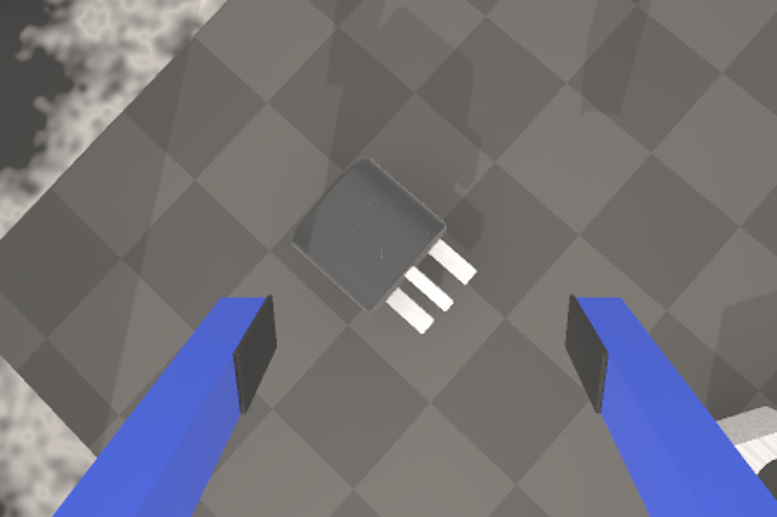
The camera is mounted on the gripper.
left or right of the jaws: the charger
Tell me briefly.
Answer: Hmm, left.
So if I just push forward from here, do I pass within 5 centimetres of point 327,497?
Answer: no
How far above or below the gripper's pointing line is the charger in the wrist camera image? Use cm. Tell me briefly.
Answer: 1.6 centimetres up.
Which horizontal and vertical shift centers the end effector on point 338,455? Use cm. Tell me briefly.
Answer: 2.9 centimetres left and 6.5 centimetres down should do it.
Tell me the distance from the camera to the charger. Use cm. Tell me briefly.
Answer: Estimated at 15.6 centimetres.
